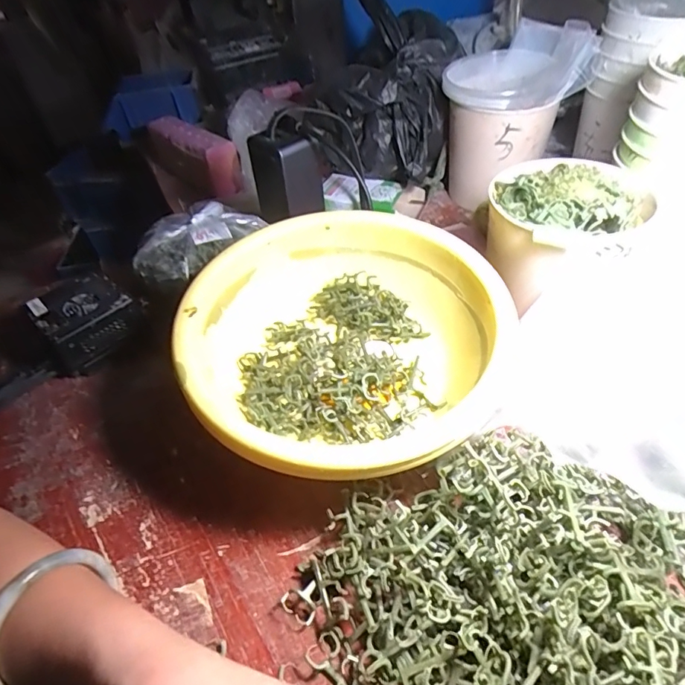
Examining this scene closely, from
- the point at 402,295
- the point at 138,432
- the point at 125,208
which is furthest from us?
the point at 125,208

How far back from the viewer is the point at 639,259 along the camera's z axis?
0.31 meters

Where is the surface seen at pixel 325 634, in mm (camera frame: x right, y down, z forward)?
(-9, 163, 261)

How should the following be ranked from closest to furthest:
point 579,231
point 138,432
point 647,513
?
point 647,513, point 579,231, point 138,432

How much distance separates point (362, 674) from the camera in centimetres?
23.9

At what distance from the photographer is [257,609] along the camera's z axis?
0.914 ft

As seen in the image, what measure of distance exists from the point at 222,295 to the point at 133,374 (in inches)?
4.82

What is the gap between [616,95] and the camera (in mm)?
458

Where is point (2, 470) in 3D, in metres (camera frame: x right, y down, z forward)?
(-0.258, 0.097, 0.356)

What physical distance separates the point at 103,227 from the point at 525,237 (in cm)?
110.8

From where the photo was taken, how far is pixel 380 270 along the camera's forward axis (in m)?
0.42

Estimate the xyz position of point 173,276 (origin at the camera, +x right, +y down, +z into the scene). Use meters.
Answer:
(-0.152, -0.059, 0.422)

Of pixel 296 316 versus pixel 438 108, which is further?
pixel 438 108

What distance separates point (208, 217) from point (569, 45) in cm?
38.7

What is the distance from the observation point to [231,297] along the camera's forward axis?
0.38 meters

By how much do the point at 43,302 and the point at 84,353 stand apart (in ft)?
0.20

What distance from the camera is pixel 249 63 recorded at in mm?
780

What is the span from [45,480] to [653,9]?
638 mm

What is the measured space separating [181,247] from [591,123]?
1.438 ft

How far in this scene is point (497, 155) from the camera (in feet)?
1.62

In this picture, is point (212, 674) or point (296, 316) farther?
point (296, 316)

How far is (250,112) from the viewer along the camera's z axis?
642 mm
